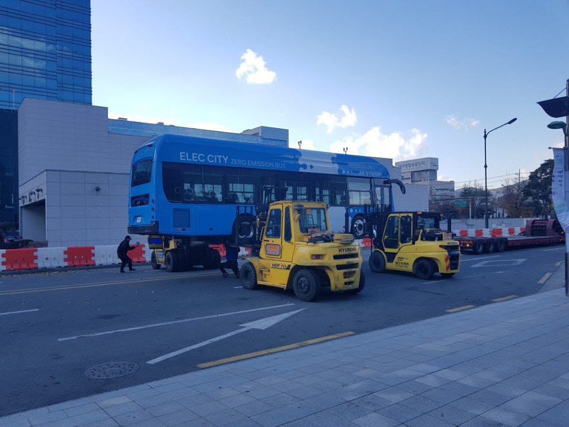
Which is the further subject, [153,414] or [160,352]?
[160,352]

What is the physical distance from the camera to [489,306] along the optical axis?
10484 millimetres

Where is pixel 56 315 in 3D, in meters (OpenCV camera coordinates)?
(-4.93, 2.20, 9.84)

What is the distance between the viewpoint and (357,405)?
15.0 ft

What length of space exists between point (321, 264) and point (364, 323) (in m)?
2.29

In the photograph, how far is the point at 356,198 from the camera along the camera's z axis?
20.7 m

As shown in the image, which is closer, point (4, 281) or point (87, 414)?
point (87, 414)

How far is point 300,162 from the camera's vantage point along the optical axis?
1861 cm

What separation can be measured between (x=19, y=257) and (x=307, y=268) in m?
13.3

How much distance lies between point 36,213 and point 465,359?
43076mm

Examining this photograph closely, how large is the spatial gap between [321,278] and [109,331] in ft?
17.4

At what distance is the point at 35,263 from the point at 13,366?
14.0 m

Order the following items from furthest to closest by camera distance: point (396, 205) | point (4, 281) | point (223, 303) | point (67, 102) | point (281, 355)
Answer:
point (396, 205) → point (67, 102) → point (4, 281) → point (223, 303) → point (281, 355)

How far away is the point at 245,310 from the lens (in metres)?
10.4

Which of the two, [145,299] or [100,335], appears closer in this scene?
[100,335]

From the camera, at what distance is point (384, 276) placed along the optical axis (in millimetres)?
16578

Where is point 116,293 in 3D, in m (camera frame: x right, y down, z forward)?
(-4.66, 2.21, 12.64)

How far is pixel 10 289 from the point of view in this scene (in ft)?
43.8

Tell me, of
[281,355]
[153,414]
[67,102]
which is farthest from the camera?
[67,102]

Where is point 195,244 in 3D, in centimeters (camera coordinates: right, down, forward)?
(-336, 118, 1727)

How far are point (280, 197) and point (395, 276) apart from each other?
5283 millimetres

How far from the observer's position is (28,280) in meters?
15.6

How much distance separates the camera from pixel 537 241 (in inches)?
1172
